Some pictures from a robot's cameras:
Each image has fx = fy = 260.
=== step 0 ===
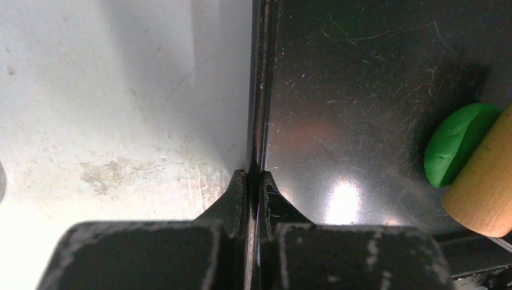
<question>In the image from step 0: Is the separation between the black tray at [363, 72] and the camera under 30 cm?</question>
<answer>Yes.</answer>
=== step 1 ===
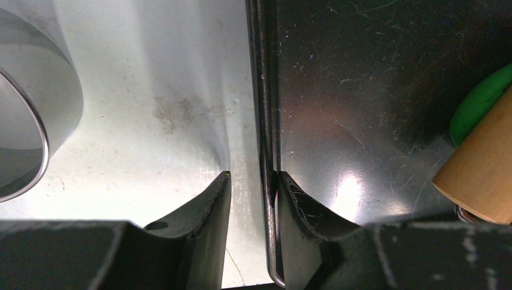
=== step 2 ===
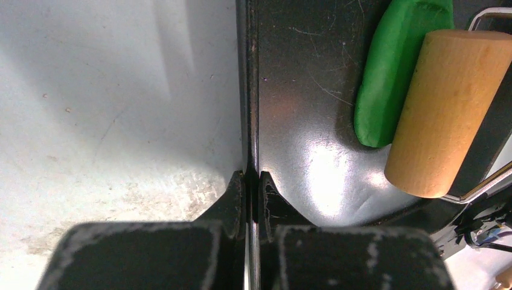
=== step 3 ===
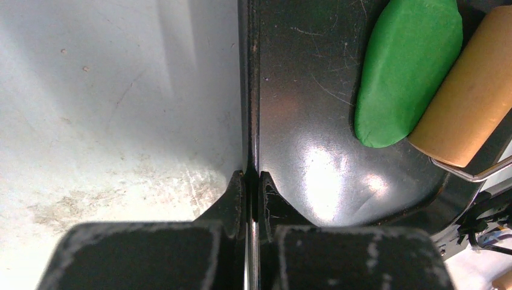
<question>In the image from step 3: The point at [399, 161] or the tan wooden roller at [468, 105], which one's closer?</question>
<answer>The tan wooden roller at [468, 105].</answer>
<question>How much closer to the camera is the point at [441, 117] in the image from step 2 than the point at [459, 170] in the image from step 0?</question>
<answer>3.4 cm.</answer>
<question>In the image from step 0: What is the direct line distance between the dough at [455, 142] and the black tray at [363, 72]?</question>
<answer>8.1 cm.</answer>
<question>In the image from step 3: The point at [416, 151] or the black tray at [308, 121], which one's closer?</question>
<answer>The black tray at [308, 121].</answer>
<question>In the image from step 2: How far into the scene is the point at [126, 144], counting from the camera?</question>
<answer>11.6 cm.</answer>
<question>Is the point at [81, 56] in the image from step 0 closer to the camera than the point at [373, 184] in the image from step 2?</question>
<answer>Yes.</answer>
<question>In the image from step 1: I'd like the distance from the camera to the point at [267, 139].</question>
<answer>14.6 cm.</answer>
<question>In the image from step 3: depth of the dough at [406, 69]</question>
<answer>15.5 cm.</answer>
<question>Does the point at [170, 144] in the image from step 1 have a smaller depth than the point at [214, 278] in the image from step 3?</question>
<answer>No.</answer>
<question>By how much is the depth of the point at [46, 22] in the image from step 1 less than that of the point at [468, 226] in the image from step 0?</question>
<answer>6.7 cm.</answer>
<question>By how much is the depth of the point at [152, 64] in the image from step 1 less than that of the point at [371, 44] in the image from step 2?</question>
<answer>2.6 cm.</answer>
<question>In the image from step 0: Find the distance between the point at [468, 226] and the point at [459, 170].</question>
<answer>3.8 cm.</answer>
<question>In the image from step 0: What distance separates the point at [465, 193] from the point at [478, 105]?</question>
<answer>5.6 cm.</answer>
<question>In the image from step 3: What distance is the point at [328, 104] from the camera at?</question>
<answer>15.1 cm.</answer>
